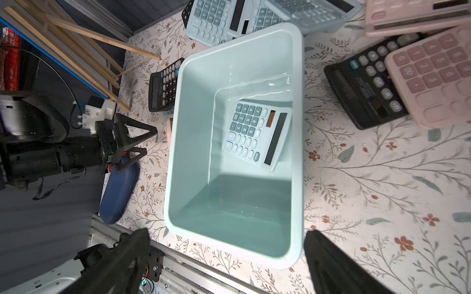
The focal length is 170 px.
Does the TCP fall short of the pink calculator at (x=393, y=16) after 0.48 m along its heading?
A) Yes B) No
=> B)
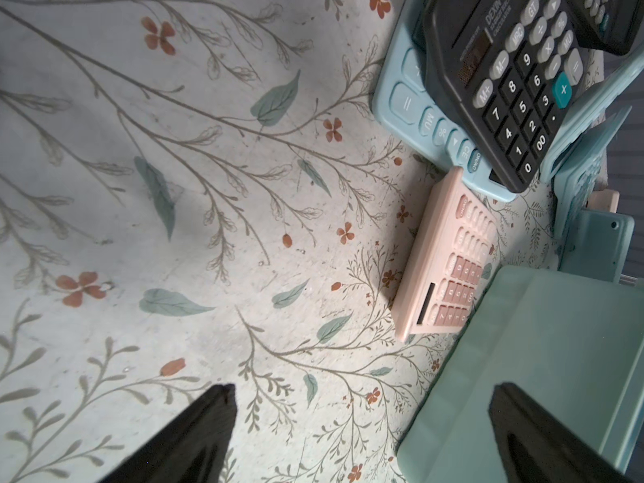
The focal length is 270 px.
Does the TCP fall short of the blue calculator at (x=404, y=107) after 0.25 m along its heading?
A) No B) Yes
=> A)
